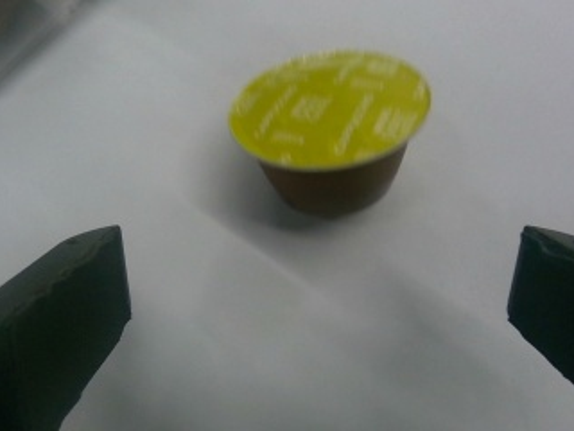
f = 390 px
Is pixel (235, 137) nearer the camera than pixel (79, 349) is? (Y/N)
N.
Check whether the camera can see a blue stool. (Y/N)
N.
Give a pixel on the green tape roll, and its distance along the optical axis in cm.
Not found.
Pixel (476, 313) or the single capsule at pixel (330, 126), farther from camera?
pixel (476, 313)
